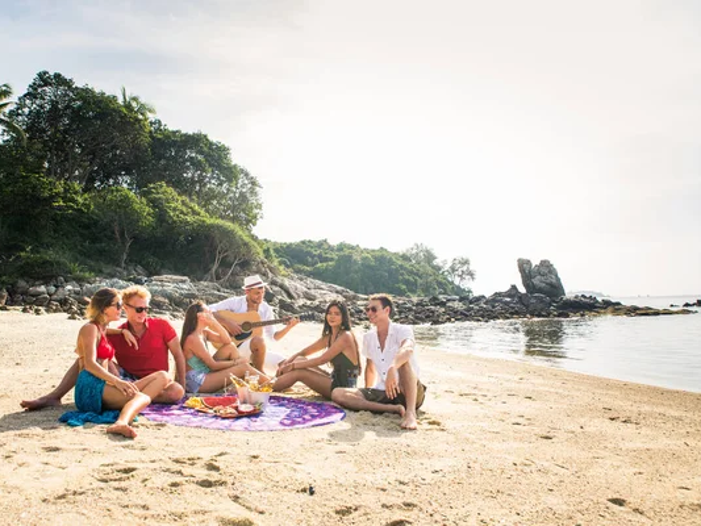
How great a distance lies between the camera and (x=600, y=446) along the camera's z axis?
522cm

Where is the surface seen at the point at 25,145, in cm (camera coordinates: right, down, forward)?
(-1851, -670, 2809)

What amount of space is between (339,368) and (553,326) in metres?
27.3

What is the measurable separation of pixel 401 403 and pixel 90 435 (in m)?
3.34

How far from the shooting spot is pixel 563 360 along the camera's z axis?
1524 centimetres

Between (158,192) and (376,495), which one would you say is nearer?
(376,495)

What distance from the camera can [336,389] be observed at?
6.33 meters

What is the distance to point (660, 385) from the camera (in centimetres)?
1107

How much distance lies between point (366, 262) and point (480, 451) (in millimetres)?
71380

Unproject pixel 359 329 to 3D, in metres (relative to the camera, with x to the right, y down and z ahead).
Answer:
(0.46, 3.37, 25.36)

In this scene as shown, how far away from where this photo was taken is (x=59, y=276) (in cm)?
2379

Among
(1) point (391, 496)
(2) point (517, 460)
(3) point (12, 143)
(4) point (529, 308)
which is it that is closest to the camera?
(1) point (391, 496)

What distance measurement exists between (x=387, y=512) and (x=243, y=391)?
3042mm

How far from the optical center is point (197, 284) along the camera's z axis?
31.5m

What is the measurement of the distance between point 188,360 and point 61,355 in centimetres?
412

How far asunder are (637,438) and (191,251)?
119 feet

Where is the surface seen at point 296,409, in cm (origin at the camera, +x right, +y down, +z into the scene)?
(-65, 178, 603)

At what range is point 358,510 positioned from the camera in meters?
3.22

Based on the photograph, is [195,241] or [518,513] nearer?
[518,513]

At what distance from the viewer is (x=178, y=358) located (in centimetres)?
610

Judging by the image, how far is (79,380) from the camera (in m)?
5.06

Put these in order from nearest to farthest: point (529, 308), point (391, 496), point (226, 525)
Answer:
point (226, 525) → point (391, 496) → point (529, 308)

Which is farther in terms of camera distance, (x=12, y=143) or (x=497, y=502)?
(x=12, y=143)
